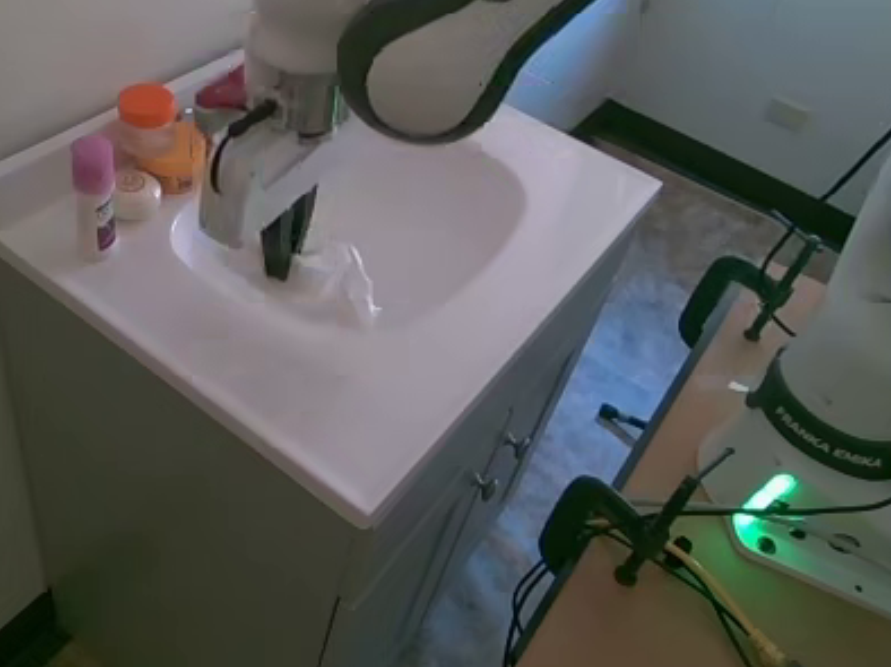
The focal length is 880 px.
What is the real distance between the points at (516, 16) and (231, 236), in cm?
26.0
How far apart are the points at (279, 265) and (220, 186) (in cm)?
15.4
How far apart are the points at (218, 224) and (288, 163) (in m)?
0.073
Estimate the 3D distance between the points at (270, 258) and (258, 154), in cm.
15.7
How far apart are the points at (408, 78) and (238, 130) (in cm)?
15.2
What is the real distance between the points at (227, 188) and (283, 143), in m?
0.055
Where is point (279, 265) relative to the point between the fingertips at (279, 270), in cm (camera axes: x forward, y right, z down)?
-2.7, 0.2, -0.4
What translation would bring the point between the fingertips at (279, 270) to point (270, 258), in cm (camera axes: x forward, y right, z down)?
-2.6, -0.6, -1.0
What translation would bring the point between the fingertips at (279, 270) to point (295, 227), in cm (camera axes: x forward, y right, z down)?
-3.1, 1.6, -3.7
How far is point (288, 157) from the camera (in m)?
0.660
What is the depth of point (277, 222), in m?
0.716
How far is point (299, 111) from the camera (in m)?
0.625
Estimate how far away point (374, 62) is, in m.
0.504
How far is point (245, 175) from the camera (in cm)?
61.2
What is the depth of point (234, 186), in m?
0.617
